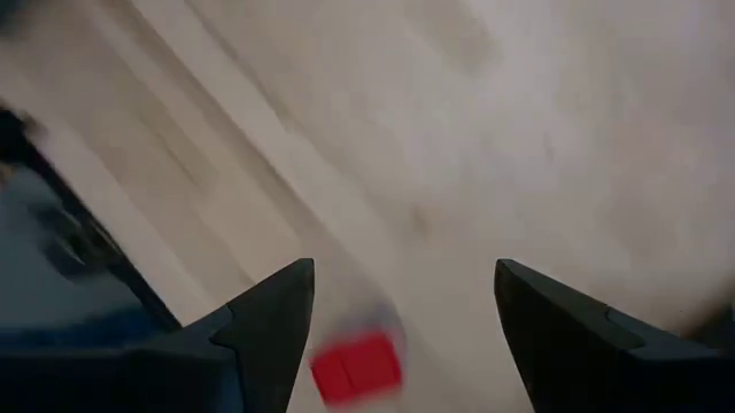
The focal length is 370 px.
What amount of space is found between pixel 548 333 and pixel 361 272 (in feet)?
0.937

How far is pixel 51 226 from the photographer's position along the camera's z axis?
0.358 metres

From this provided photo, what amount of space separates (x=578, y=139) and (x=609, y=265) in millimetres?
115

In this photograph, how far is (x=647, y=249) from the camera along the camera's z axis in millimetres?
322

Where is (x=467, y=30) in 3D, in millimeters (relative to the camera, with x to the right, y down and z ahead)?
(92, -166, 343)

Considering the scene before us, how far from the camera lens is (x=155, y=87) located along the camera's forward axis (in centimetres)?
38.9

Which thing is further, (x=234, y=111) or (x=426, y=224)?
(x=234, y=111)

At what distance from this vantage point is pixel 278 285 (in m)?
0.084

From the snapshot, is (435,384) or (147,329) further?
(147,329)

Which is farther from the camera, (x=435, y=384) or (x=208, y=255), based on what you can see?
(x=208, y=255)

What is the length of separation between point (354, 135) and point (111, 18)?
0.972 feet

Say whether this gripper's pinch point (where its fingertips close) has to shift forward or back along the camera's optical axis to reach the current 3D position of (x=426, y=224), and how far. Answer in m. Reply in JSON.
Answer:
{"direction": "forward", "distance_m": 0.241}

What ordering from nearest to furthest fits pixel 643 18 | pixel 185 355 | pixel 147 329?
pixel 185 355 < pixel 643 18 < pixel 147 329

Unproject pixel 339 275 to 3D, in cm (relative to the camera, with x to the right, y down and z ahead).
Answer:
(-2.9, 6.5, 36.2)

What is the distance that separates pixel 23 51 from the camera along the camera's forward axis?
41.2cm

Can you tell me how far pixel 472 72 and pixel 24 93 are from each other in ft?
1.591

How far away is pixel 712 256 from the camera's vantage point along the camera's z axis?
31.4 centimetres

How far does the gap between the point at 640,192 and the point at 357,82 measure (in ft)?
0.894

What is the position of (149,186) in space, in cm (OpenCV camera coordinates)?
(-23.1, -2.4, 39.1)

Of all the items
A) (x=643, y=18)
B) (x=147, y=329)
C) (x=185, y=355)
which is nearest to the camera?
(x=185, y=355)

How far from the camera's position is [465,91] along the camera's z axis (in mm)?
344

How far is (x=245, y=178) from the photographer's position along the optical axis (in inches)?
14.79

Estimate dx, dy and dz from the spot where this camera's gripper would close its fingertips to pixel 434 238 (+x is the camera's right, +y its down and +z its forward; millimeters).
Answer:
(51, 8, 239)

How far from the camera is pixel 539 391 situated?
0.082m

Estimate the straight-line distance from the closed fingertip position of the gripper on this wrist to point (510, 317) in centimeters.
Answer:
3.1

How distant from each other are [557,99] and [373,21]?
0.185 m

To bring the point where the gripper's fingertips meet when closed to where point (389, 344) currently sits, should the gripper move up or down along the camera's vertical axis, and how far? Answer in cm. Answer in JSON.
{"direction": "down", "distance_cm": 8.3}
